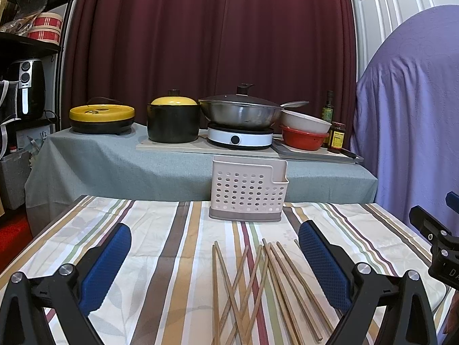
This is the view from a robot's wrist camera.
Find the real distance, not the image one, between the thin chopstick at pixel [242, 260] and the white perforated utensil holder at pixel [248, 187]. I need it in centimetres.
approx. 17.6 cm
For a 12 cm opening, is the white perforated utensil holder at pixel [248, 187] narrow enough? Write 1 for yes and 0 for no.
0
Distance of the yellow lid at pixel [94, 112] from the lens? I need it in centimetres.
approx. 68.6 cm
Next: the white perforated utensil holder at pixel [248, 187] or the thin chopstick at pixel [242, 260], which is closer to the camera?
the thin chopstick
